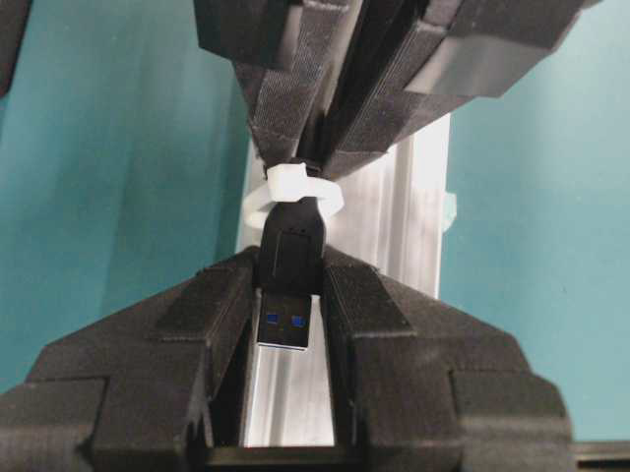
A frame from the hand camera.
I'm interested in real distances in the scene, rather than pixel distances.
A straight line from the point at (295, 121) to the point at (59, 71) would be 5.4 in long.
The straight-line distance between the point at (583, 143) and the point at (94, 37) is 6.9 in.
Looking at the point at (59, 71) and the point at (430, 352), the one further back is the point at (59, 71).
The camera is separated from the point at (295, 121) by 4.6 in.
Relative to the camera, the point at (94, 37) sits at a depth of 8.7 in.
